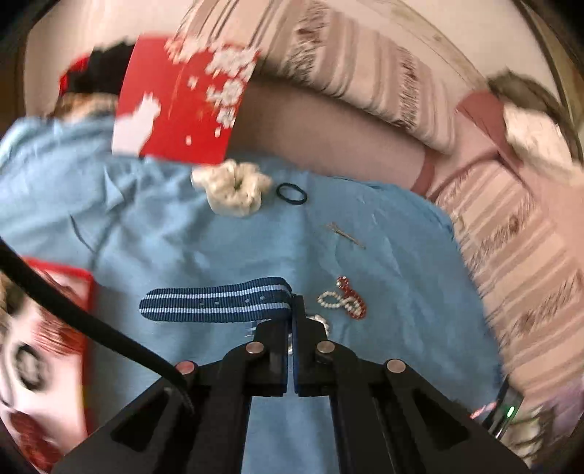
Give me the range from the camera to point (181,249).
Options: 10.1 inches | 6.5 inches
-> 10.1 inches
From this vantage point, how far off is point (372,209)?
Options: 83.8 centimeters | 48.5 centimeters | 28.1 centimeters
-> 48.5 centimeters
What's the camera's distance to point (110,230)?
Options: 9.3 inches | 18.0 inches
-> 9.3 inches
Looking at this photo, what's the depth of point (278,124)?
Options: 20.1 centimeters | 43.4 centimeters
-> 43.4 centimeters
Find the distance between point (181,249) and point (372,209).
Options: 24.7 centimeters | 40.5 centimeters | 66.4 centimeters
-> 40.5 centimeters
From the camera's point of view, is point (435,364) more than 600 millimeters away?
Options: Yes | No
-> No
